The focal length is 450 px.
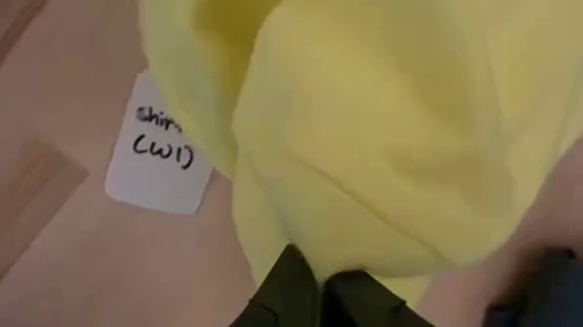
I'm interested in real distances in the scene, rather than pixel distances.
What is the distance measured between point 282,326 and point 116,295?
134mm

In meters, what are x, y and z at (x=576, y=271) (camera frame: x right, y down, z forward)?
(0.128, 0.048, 0.198)

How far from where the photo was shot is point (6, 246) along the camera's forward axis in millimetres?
160

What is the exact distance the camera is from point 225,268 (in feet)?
0.60

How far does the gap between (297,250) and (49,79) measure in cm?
10.4

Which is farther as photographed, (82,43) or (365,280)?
(82,43)

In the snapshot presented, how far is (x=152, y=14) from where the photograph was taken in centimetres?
14.4

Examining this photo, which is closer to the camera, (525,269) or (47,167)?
(47,167)

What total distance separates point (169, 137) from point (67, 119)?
0.03 meters

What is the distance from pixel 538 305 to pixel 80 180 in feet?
0.66

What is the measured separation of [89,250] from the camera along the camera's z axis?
0.549 ft

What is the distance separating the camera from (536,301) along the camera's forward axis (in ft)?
0.66

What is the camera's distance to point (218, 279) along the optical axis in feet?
0.60

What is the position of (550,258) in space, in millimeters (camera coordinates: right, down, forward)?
(121, 44, 206)

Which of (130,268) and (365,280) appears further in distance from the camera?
(130,268)

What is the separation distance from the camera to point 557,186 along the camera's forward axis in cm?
20.5

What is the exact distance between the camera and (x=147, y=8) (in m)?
0.14

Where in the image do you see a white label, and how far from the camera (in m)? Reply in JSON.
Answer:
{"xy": [160, 160], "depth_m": 0.163}
